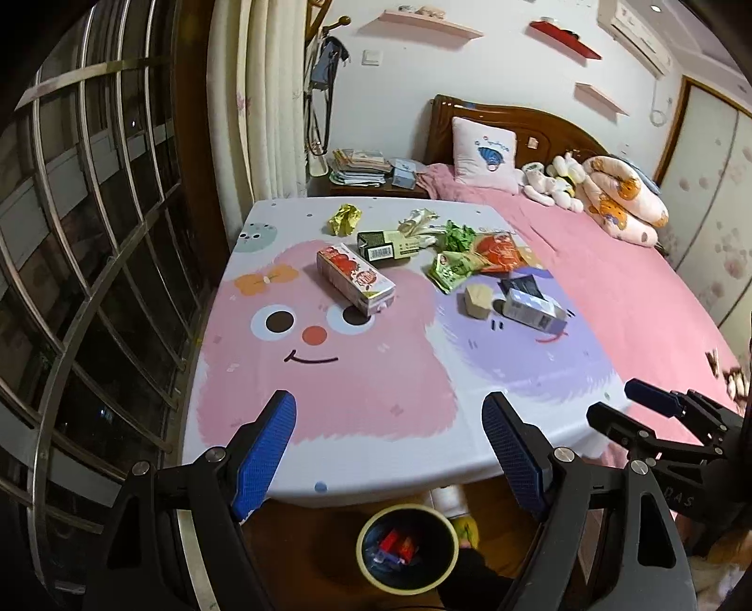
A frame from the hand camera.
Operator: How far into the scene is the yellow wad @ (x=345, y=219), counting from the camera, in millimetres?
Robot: Estimated at 570 millimetres.
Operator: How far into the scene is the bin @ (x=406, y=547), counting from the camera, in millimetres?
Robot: Estimated at 637 millimetres.
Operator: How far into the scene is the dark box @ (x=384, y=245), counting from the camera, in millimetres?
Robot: Estimated at 482 millimetres.
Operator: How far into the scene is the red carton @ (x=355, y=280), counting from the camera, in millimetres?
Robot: Estimated at 424 millimetres.
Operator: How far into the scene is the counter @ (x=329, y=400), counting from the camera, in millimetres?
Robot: Estimated at 332 millimetres.
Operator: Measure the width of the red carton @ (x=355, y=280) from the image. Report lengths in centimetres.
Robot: About 6.3 centimetres, judging by the image.
